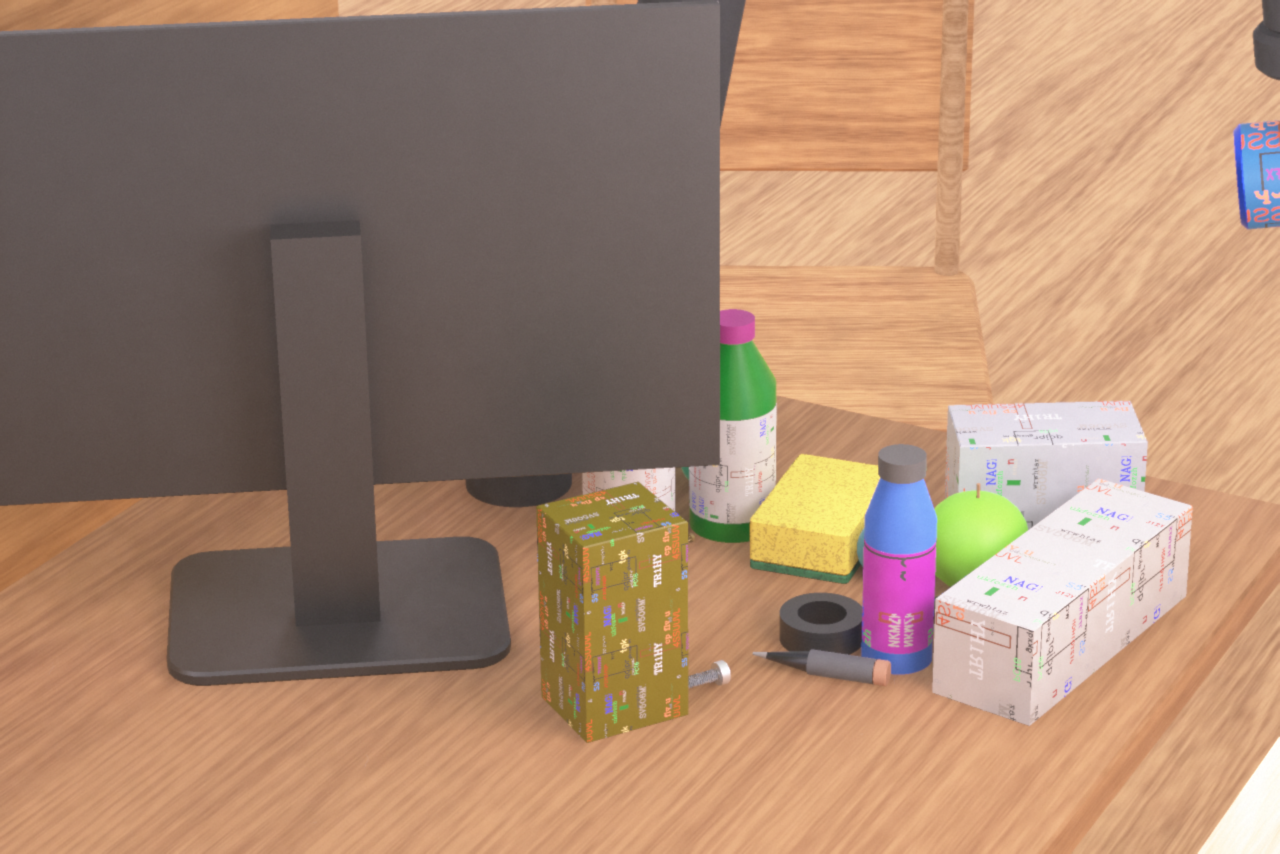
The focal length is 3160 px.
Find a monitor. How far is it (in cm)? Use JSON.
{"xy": [355, 295], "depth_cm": 195.3}
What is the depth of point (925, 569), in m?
1.977
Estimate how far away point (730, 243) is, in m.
4.845
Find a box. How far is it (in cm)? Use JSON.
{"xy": [613, 610], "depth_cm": 190.1}
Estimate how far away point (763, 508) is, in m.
2.131
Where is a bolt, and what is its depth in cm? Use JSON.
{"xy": [712, 675], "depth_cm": 198.6}
